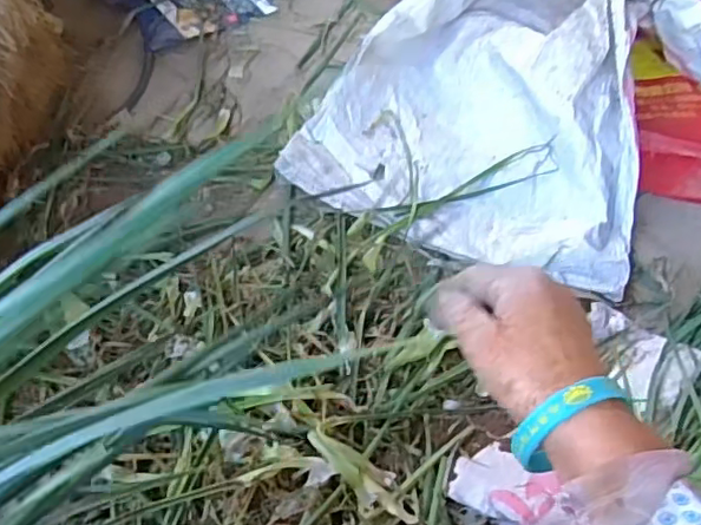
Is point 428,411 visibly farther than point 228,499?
Yes

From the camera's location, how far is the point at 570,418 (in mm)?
304

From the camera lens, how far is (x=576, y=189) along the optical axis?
41.83 inches

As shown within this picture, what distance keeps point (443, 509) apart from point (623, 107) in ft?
2.215

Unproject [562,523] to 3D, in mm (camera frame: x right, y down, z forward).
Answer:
(91, 112, 285)

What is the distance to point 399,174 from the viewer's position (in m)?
1.078

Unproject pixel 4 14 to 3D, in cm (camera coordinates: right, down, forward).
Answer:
(-40.1, -28.5, 80.1)

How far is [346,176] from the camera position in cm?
105.6

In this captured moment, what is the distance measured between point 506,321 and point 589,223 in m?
0.739

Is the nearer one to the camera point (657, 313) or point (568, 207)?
point (657, 313)

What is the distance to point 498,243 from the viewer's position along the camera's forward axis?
1035mm

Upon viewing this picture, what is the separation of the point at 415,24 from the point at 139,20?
48.4cm

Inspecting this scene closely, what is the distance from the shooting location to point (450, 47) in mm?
1215

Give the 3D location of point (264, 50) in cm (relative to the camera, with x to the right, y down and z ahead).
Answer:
(-15.3, -37.4, 123.5)

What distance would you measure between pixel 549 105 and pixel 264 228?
47.5 centimetres

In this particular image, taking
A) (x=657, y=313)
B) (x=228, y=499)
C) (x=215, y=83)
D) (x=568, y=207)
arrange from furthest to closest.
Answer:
(x=215, y=83) > (x=568, y=207) > (x=657, y=313) > (x=228, y=499)

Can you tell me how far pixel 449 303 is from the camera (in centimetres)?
38.6

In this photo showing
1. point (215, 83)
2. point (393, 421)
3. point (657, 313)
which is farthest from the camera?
point (215, 83)

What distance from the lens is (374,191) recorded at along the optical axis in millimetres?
1049

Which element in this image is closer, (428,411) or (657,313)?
(428,411)

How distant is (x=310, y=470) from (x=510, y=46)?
0.766 m

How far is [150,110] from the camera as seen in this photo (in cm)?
112.4

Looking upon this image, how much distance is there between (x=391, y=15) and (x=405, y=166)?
28.0cm
